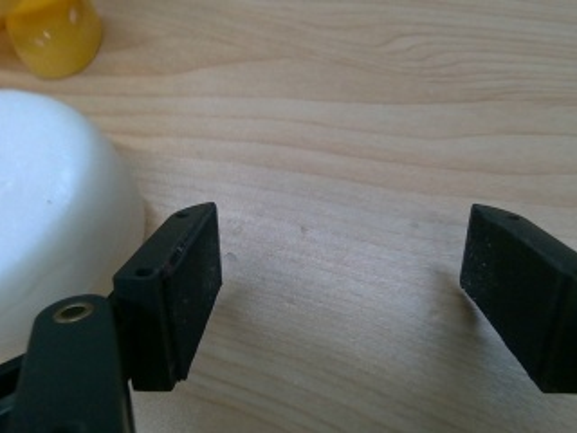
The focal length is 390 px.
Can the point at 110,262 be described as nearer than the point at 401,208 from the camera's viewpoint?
Yes

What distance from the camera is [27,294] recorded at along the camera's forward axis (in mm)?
83

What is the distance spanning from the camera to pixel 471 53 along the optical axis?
0.496 ft

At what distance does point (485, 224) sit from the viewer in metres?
0.082

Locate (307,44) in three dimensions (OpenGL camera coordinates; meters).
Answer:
(0.008, 0.071, -0.160)

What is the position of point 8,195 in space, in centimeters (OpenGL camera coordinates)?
(-6.0, 0.4, -8.7)

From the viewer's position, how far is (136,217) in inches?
3.88

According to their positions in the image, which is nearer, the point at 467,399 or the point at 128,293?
the point at 128,293

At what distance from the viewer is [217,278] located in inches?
3.62

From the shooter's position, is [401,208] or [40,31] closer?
[401,208]

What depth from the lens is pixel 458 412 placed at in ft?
0.305

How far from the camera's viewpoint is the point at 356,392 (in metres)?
0.097

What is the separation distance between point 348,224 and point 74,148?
7.5 cm

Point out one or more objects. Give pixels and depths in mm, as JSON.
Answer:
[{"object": "orange bowl", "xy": [54, 29], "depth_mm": 151}, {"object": "white bowl", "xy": [8, 206], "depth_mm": 86}]

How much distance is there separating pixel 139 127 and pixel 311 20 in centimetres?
8.5

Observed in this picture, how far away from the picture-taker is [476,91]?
14.1cm
